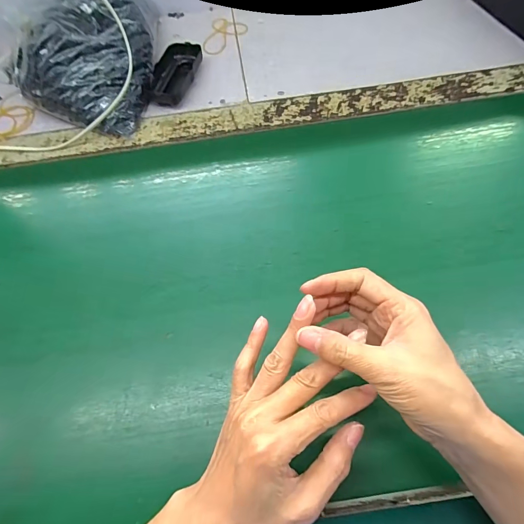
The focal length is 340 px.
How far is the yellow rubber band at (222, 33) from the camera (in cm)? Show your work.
Edges: (204, 53), (242, 23)
True size ≈ 7.6 cm
Size in the image = √((242 - 204)² + (53 - 23)²) = 48 px
Depth = focal length × true size / size in the image = 340 × 7.6 / 48 = 53.8 cm
